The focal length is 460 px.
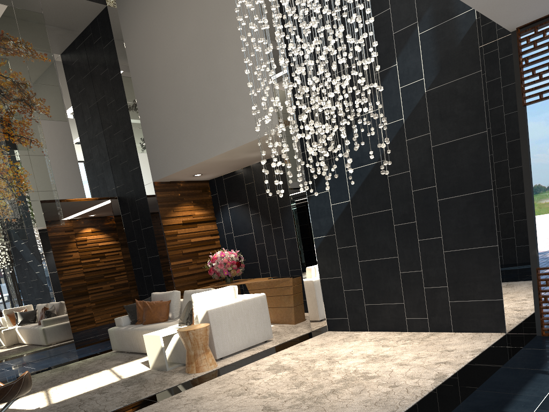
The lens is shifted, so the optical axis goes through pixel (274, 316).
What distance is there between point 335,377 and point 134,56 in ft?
22.8

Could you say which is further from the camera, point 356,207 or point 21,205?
point 21,205

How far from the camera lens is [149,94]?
7.95 m

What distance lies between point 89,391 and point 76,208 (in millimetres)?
6166

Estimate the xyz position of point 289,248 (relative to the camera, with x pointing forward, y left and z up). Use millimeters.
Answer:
(8288, -274, 1227)

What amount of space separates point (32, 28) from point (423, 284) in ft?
24.2

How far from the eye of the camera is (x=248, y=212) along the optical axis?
8786mm

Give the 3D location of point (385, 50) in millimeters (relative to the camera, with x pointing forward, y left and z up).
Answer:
(4994, -1202, 2876)

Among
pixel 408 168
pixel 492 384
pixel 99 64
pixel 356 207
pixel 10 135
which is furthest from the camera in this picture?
pixel 99 64

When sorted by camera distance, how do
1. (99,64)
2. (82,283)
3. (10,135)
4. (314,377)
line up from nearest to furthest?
(314,377) < (10,135) < (99,64) < (82,283)

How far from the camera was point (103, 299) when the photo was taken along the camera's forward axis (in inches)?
482

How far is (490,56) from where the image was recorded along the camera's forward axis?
14.2 feet

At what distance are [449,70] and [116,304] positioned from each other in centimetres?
1013

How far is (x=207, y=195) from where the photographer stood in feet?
30.7

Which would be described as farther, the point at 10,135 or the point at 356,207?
the point at 10,135

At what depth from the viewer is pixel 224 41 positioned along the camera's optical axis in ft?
21.4

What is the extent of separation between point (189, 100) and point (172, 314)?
3.39 metres

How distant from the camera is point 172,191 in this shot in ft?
28.7

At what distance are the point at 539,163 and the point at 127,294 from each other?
10679 mm

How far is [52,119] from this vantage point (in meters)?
7.65

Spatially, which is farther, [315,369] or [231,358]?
[231,358]

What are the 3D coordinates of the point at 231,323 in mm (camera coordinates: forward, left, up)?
(5908, 545, -85)

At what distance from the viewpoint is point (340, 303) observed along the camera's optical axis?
6.18m
